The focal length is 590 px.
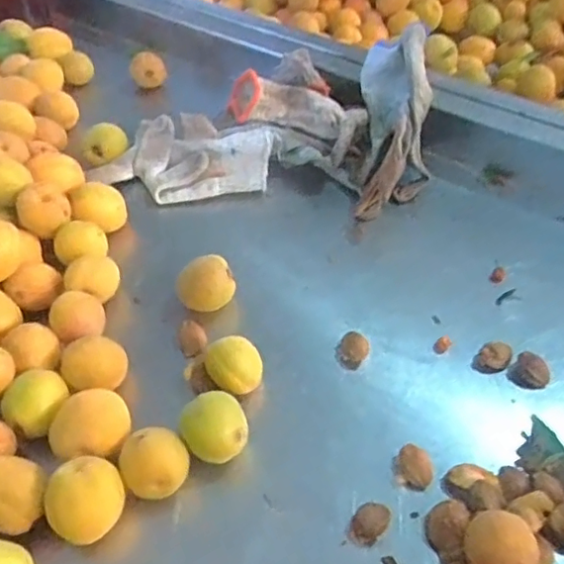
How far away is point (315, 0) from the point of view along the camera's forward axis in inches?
29.96

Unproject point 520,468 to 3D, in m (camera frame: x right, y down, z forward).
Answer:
(0.146, 0.114, 0.363)

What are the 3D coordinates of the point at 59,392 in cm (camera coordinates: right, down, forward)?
(-14.1, 7.0, 37.9)

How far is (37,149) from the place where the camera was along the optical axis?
54.5cm

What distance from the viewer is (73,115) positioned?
624 mm

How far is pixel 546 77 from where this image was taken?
1.994ft

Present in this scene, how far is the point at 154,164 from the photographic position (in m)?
0.56

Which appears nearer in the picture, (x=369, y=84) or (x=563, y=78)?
(x=369, y=84)

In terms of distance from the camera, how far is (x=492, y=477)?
1.158 feet

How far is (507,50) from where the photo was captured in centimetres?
72.1

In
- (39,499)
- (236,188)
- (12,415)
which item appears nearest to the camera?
(39,499)

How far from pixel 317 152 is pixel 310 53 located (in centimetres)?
13.8

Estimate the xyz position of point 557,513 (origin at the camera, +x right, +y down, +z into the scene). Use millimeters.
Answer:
(156, 131, 336)

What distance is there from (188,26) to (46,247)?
1.151 feet

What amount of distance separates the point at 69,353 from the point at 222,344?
0.10m

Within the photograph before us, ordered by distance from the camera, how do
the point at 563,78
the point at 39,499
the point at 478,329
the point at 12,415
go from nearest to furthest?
the point at 39,499 → the point at 12,415 → the point at 478,329 → the point at 563,78

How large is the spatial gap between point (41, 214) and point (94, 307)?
0.10 m

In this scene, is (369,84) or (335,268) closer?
(335,268)

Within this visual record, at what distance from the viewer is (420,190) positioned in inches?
21.88

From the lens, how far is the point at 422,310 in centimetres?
45.7

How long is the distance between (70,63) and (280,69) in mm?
257

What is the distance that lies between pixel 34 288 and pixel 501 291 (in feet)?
1.17

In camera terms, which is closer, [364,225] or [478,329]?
[478,329]
